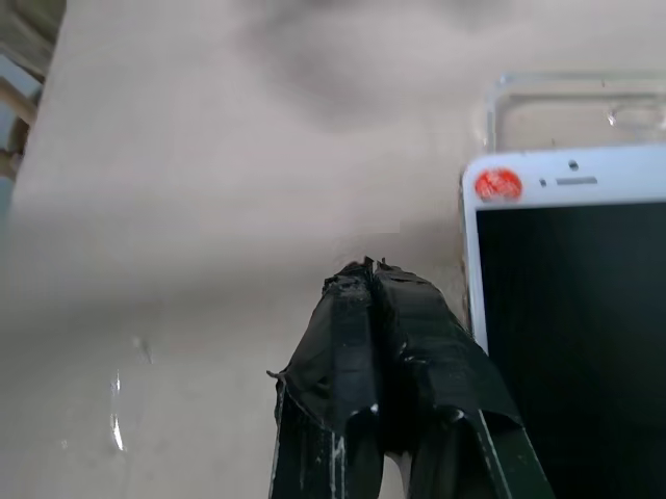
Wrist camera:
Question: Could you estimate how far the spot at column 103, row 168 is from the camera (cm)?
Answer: 14.5 cm

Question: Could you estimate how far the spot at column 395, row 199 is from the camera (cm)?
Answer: 12.2 cm

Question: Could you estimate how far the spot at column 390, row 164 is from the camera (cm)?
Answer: 12.7 cm

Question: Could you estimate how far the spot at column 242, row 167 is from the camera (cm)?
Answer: 13.6 cm

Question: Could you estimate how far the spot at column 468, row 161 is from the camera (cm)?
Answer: 12.2 cm

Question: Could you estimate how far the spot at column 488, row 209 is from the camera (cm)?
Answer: 10.1 cm

